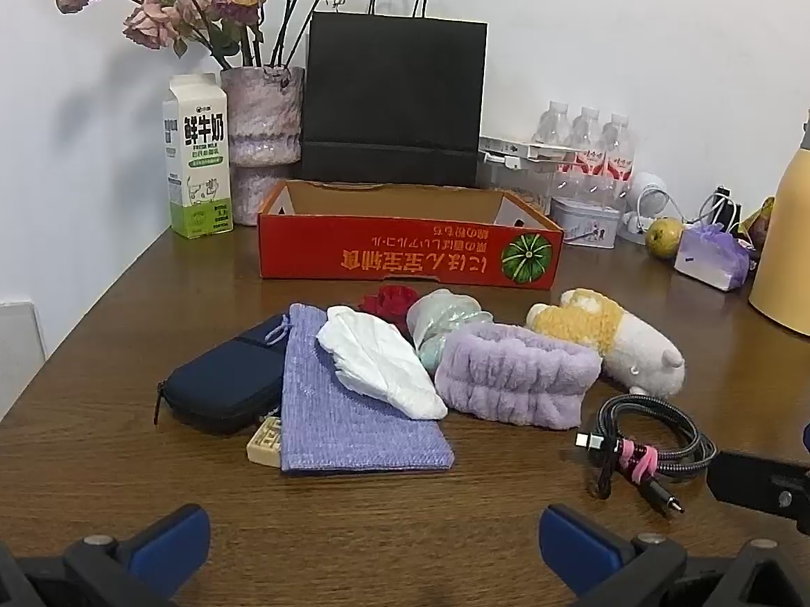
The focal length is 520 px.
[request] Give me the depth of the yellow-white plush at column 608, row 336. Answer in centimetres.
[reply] Estimated at 36.9 cm.
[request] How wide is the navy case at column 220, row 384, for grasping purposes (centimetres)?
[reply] 8.0 cm wide.
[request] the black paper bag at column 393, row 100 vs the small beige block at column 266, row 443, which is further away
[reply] Looks like the black paper bag.
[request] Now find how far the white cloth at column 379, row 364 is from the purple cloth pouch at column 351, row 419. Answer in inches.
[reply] approx 1.6 in
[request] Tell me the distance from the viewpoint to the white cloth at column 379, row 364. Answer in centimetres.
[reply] 33.3 cm.
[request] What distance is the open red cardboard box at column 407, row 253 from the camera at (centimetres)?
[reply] Looks like 52.8 cm.
